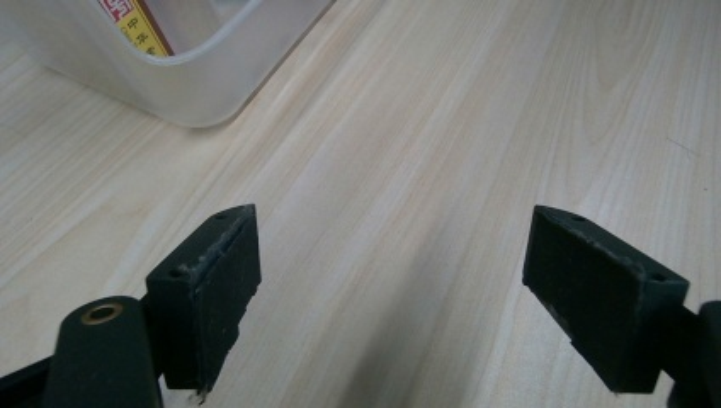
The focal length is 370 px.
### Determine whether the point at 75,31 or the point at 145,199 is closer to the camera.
point at 75,31

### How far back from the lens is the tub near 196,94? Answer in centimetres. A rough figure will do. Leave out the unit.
15

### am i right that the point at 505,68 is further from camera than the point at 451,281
Yes.

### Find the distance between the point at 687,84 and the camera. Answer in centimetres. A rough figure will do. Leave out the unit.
21

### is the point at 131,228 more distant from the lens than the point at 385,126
No.

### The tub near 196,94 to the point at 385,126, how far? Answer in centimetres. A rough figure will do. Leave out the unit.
9

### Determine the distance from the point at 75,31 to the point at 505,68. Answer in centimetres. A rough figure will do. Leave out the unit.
20

